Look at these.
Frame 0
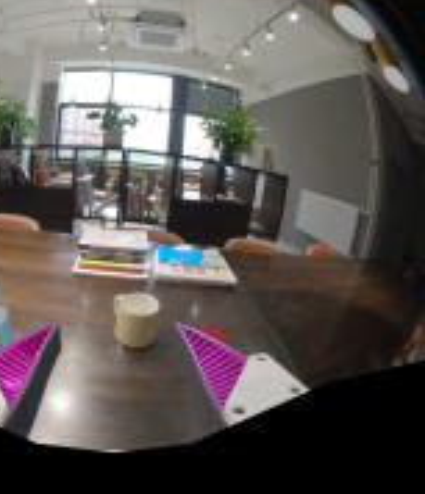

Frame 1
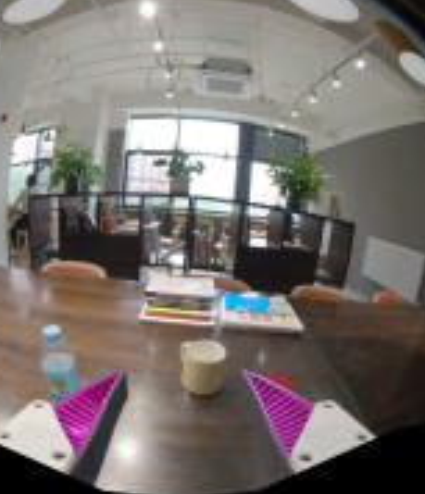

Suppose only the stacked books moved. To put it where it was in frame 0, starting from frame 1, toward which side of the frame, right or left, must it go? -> Left.
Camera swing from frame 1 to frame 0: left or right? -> Right.
